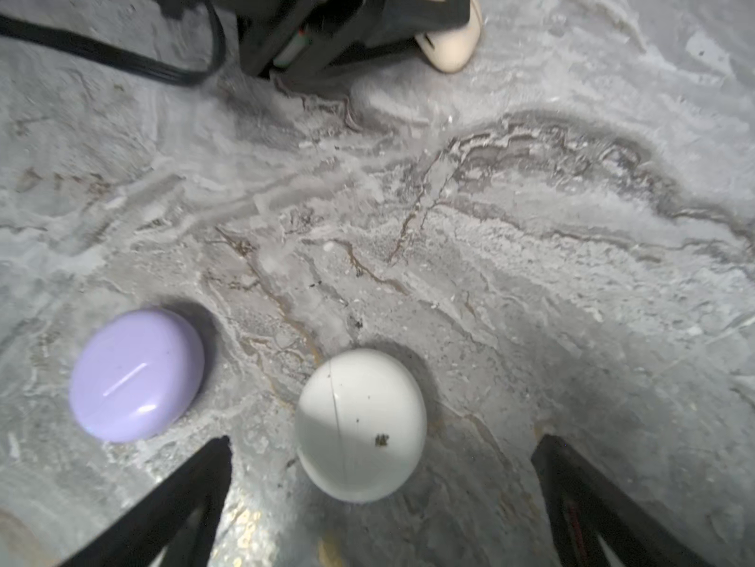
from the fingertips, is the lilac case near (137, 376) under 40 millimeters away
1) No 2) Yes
1
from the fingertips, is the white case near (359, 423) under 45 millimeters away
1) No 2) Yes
2
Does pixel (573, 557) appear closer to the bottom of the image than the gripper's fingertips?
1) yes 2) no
1
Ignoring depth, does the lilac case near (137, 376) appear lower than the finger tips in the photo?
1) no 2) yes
1
